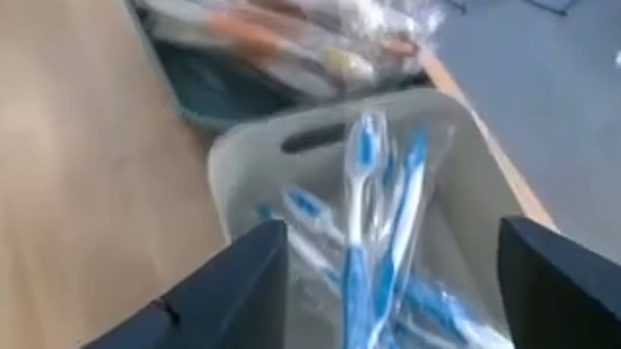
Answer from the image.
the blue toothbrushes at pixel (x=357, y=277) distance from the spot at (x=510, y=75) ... 1402 mm
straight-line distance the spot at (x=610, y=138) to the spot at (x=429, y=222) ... 1332 mm
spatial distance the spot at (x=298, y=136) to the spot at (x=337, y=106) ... 25 mm
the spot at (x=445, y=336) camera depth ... 285 mm
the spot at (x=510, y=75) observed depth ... 1571 mm
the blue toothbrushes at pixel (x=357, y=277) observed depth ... 290 mm
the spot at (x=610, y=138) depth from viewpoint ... 1479 mm
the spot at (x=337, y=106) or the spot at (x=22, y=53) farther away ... The spot at (x=22, y=53)
